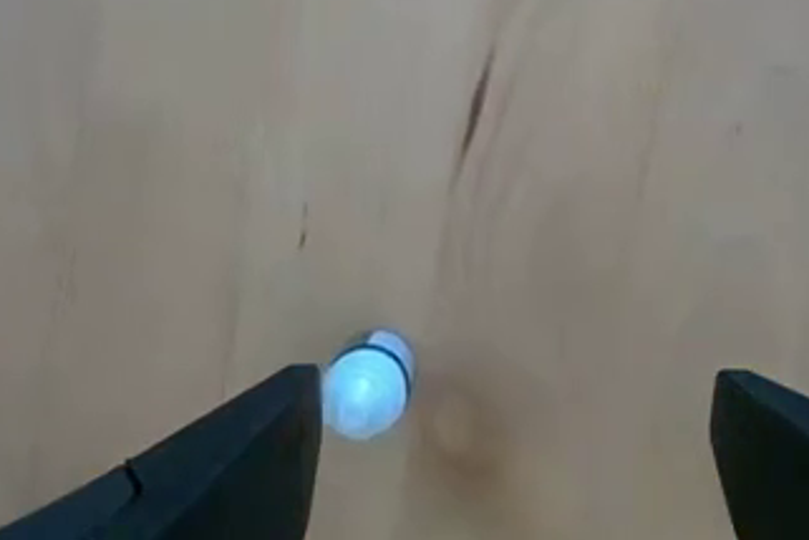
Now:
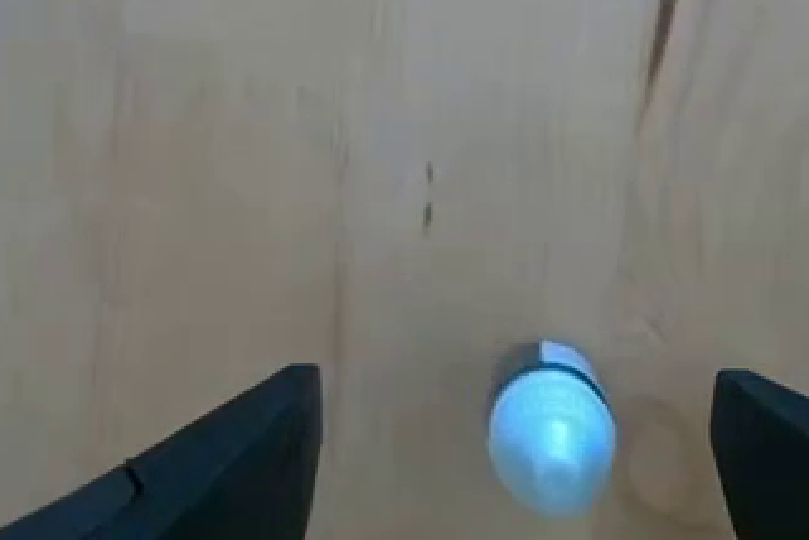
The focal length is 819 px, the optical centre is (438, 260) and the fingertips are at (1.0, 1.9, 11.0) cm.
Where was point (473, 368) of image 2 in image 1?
[324, 349]
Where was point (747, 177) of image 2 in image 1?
[525, 223]
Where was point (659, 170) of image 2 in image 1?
[465, 214]
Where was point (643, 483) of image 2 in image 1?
[442, 437]
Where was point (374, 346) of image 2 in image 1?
[255, 334]
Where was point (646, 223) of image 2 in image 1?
[454, 251]
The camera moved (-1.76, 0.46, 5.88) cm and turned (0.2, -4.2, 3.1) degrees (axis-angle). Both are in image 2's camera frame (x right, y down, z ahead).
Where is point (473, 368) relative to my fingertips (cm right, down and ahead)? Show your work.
Match in image 1: (324, 349)
Lens distortion: small
Corrected for the turn = (324, 349) rotated by (-0.2, 4.2, -3.1) degrees = (390, 356)
Shift in x = 390 − 473 = -83 px
Pixels from centre = 390 − 438 = -48 px
Depth = (focal length × move right − pixels from centre × move ahead) / shift = (819 × (-1.76) − (-48) × 5.88) / (-83) = (-1441.44 − (-282.24)) / (-83) = -1159.2 / (-83) = 14.0 cm
Right of the camera = (x − centre x) × depth / focal length = (473 − 438) × 14.0 / 819 = 0.6 cm
Down from the camera = (y − centre y) × depth / focal length = (368 − 260) × 14.0 / 819 = 1.8 cm
From the fingertips = (right, down, depth) − fingertips = (0.6, 1.8, 14.0) − (1.0, 1.9, 11.0) = (-0.4, -0.1, 3.0) cm
Would the fingertips close on that exact spot? no
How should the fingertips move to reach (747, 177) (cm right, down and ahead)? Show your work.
Match in image 1: (525, 223)
Lens distortion: small
Corrected for the turn = (525, 223) rotated by (-0.2, 4.2, -3.1) degrees = (584, 219)
Shift in x = 584 − 747 = -163 px
Pixels from centre = 584 − 438 = 146 px
Depth = (focal length × move right − pixels from centre × move ahead) / shift = (819 × (-1.76) − 146 × 5.88) / (-163) = (-1441.44 − 858.48) / (-163) = -2299.92 / (-163) = 14.1 cm
Right of the camera = (x − centre x) × depth / focal length = (747 − 438) × 14.1 / 819 = 5.3 cm
Down from the camera = (y − centre y) × depth / focal length = (177 − 260) × 14.1 / 819 = -1.4 cm
From the fingertips = (right, down, depth) − fingertips = (5.3, -1.4, 14.1) − (1.0, 1.9, 11.0) = (4.3, -3.3, 3.1) cm
Would the fingertips close on that exact spot? no
